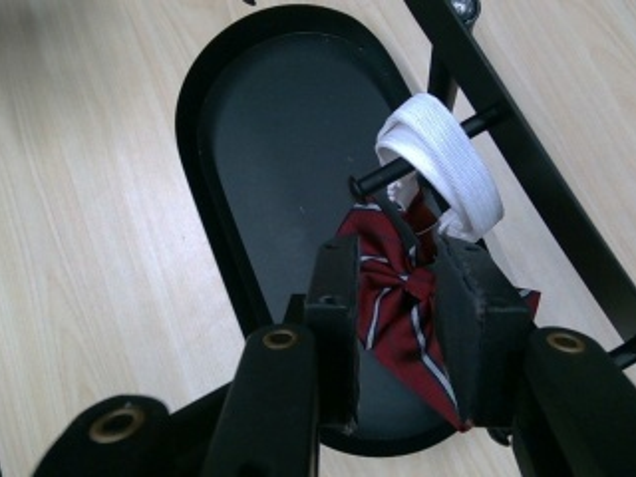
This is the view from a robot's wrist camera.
Prompt: Along the viewing direction, how far away is point (x=432, y=154) (millimetres)? A rough figure will do.
Response: 105 millimeters.

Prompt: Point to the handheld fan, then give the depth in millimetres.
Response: Not in the image.

Prompt: Where along the depth axis is the black oval tray at (x=197, y=150), counting from the camera (millimetres)? A rough figure will do.
Response: 321 millimeters.

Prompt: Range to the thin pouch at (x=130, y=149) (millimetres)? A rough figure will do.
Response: Thin pouch not found.

Prompt: From the camera, how far is the black rack at (x=531, y=169) (millimetres)? A rough figure will do.
Response: 102 millimeters.

Prompt: point (x=364, y=452) vs point (x=474, y=354), which is further away
Response: Point (x=364, y=452).

